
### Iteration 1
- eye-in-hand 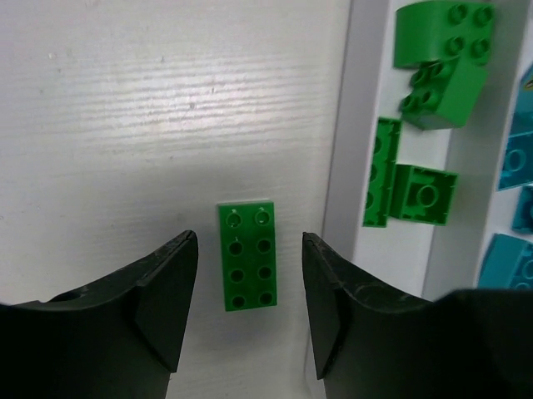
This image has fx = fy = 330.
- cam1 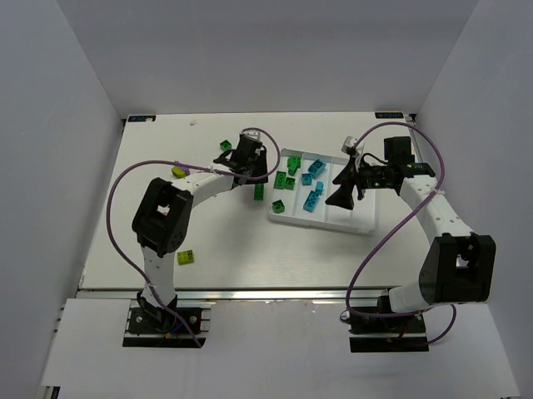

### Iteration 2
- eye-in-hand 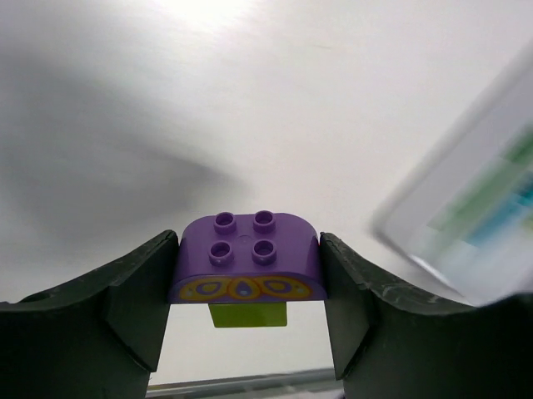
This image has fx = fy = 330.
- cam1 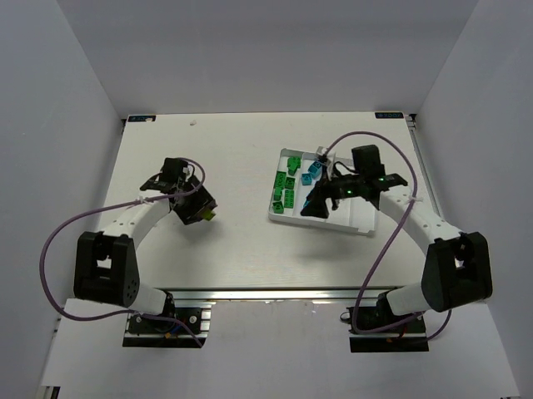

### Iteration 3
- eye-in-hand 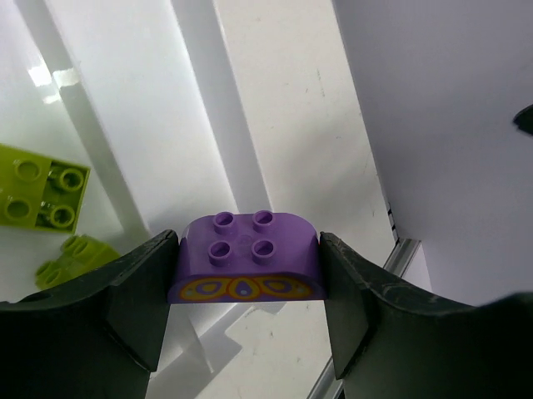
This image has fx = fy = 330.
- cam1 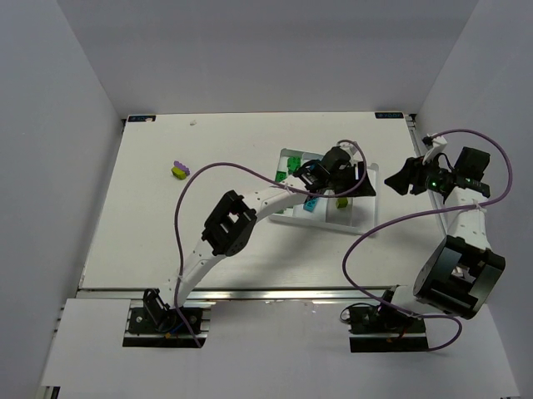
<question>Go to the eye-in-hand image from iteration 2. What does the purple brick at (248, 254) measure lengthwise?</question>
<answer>0.054 m</answer>
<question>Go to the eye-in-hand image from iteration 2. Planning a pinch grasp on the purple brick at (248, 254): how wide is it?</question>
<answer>0.035 m</answer>
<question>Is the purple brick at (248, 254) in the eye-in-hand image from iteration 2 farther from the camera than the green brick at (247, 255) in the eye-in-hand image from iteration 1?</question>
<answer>nope</answer>
